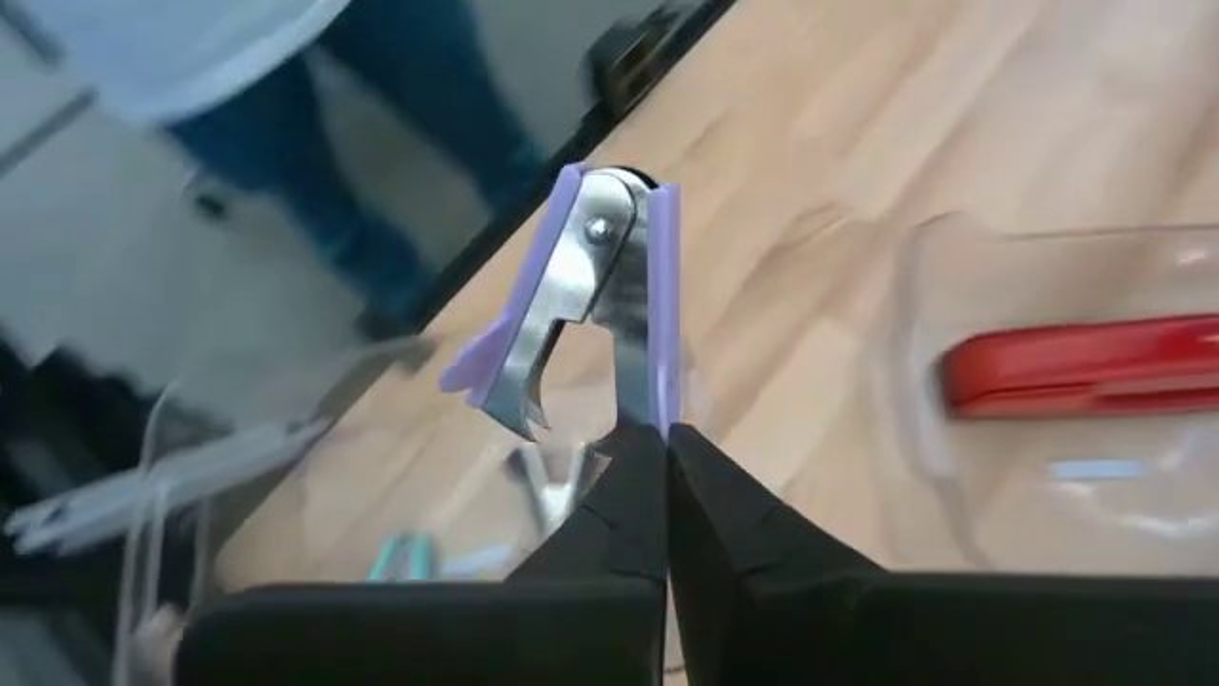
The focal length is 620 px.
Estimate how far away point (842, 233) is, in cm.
40.8
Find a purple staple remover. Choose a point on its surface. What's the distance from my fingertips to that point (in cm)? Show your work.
Where the fingertips would meet: at (663, 452), depth ≈ 10.9 cm
Purple staple remover: at (602, 260), depth ≈ 12.9 cm
Ahead = object depth - fingertip depth = 12.9 - 10.9 = 2.0 cm
Right of the fingertips ≈ -1.1 cm
Down from the fingertips ≈ -3.7 cm
Total distance = √(ahead² + right² + down²) = √(2.0² + (-1.1)² + (-3.7)²) = 4.3 cm
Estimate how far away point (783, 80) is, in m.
0.462
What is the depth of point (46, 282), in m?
1.445
